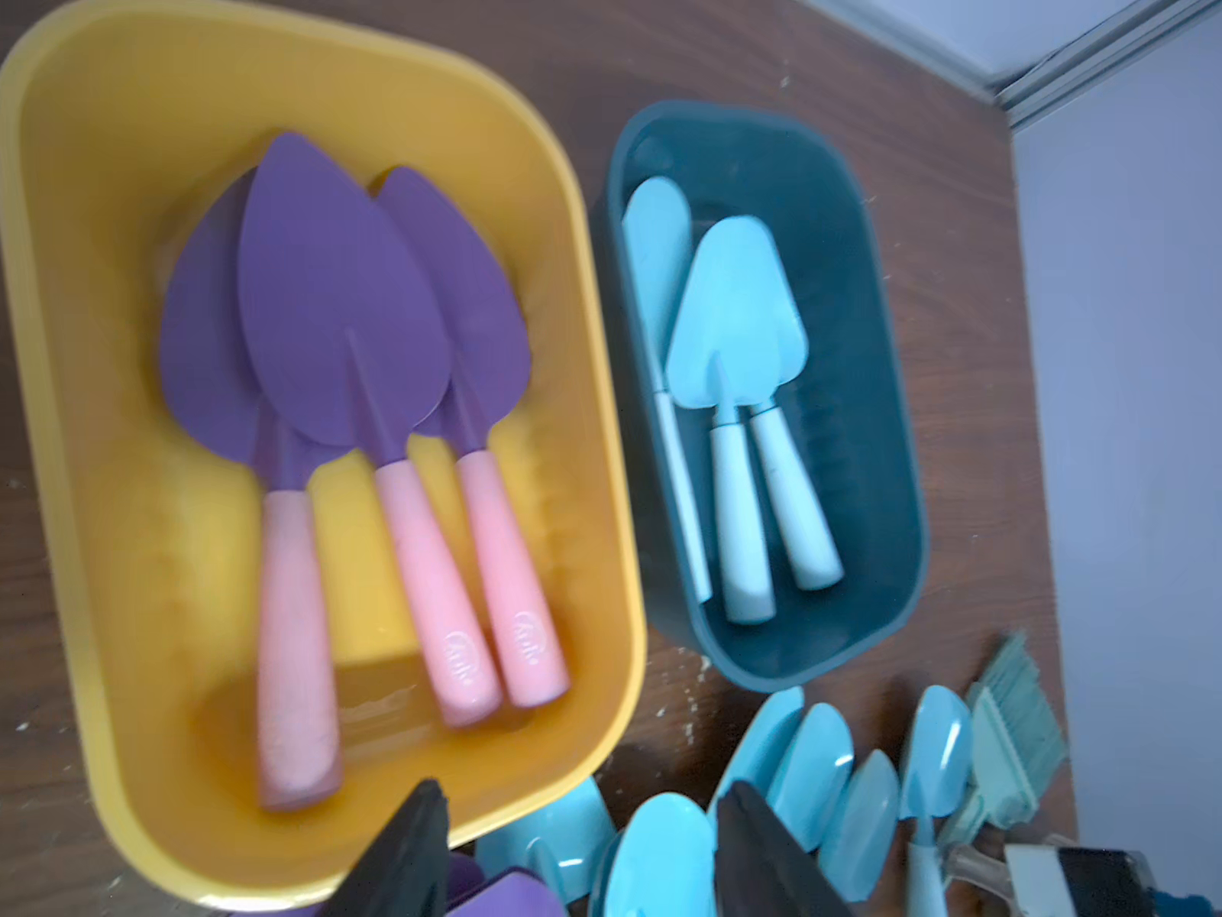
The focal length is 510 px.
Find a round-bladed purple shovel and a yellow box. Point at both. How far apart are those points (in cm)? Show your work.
Round-bladed purple shovel: at (483, 322), depth ~ 21.8 cm
Yellow box: at (147, 97), depth ~ 16.2 cm
Difference across the image ~ 10.8 cm
Depth difference = 21.8 - 16.2 = 5.6 cm
Total distance = sqrt(difference across the image**2 + depth difference**2) = sqrt(10.8**2 + 5.6**2) = 12.2 cm
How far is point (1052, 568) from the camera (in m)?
0.49
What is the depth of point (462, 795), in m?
0.18
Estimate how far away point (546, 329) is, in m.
0.22
